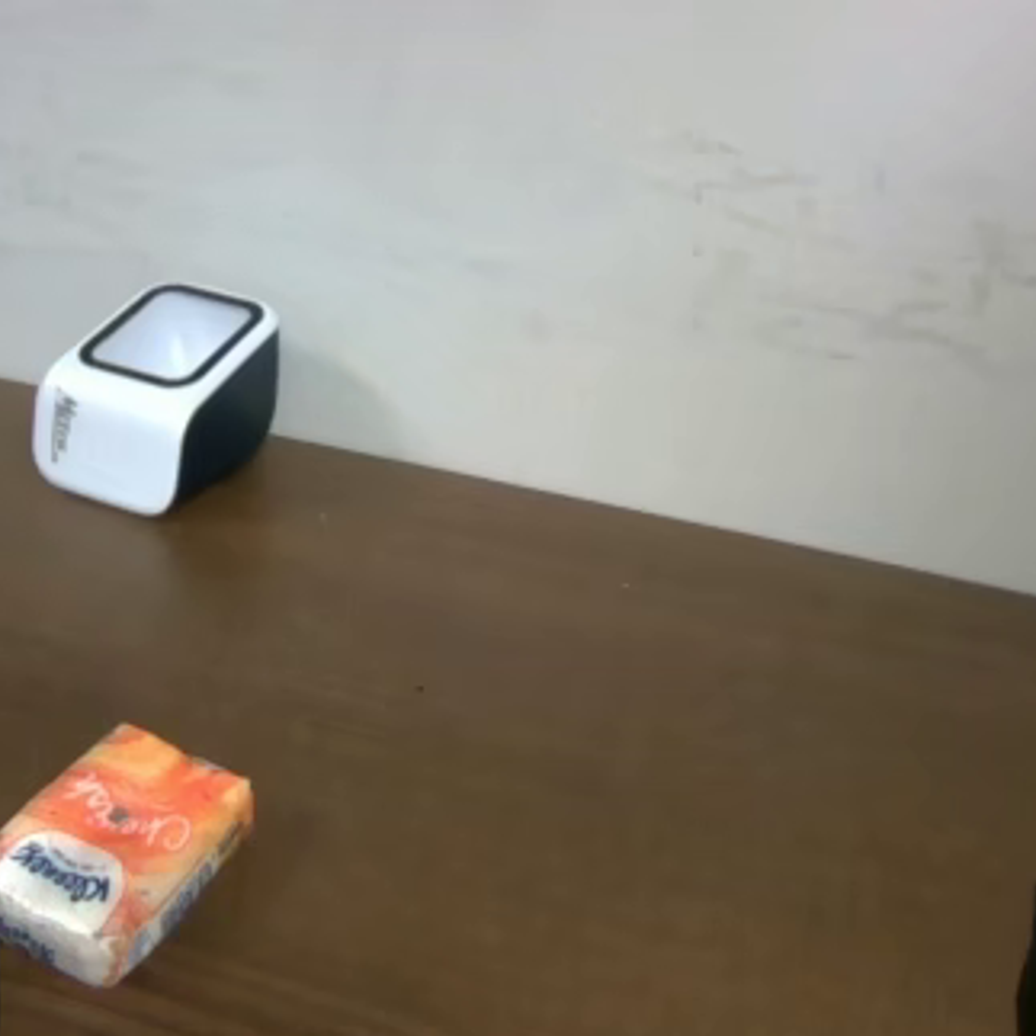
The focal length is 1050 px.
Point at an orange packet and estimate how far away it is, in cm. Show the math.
Position in the image: (91, 870)
Opposite edges: (16, 944), (200, 760)
Span in the image = sqrt((200 - 16)**2 + (944 - 760)**2) = 260 px
Actual span ~ 7.5 cm
Depth = focal length * actual span / span in the image = 1050 * 7.5 / 260 = 30.3 cm
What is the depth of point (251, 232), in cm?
60.8
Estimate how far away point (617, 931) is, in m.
0.334
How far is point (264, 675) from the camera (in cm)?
43.2
